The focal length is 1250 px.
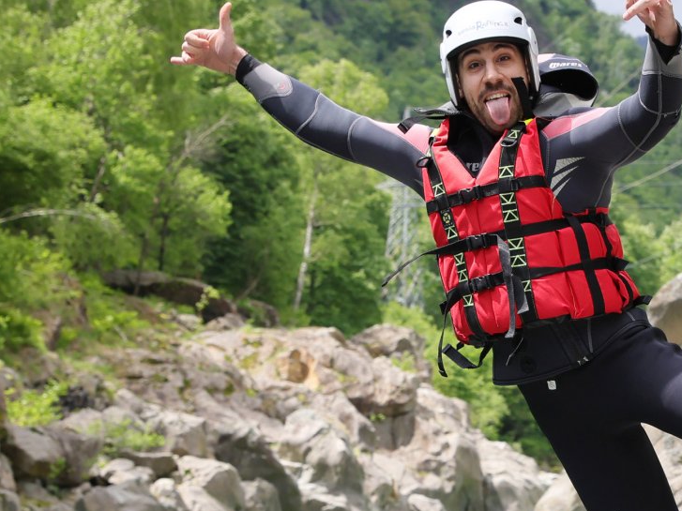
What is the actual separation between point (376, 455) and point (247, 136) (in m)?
17.8

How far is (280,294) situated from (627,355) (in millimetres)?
43751

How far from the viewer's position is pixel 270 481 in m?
22.9

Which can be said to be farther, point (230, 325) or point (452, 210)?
point (230, 325)

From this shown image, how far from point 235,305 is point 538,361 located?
123ft

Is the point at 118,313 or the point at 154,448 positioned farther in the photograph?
the point at 118,313

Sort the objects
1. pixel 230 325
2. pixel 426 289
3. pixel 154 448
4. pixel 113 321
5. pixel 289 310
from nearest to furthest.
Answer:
pixel 154 448 < pixel 113 321 < pixel 230 325 < pixel 289 310 < pixel 426 289

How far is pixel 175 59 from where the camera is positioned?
5218mm

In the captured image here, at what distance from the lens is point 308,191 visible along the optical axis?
52638mm

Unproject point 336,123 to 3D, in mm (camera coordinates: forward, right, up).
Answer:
(5124, -17, 536)

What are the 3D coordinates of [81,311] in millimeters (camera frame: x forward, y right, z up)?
(29824, -5927, -1294)

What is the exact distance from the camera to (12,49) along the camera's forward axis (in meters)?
27.8

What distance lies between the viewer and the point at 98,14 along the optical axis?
3432 centimetres

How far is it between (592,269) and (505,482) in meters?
29.9

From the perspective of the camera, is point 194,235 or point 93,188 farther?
point 194,235

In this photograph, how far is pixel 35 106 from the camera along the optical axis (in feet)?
90.3

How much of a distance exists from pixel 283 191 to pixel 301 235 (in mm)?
2569

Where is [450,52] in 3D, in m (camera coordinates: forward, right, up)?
(4.66, 0.41, 0.76)

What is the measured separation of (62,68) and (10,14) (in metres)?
1.74

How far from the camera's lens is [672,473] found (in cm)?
974

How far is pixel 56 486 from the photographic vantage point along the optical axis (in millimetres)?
17463

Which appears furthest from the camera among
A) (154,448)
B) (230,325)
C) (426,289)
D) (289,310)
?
(426,289)

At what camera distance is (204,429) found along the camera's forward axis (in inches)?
904
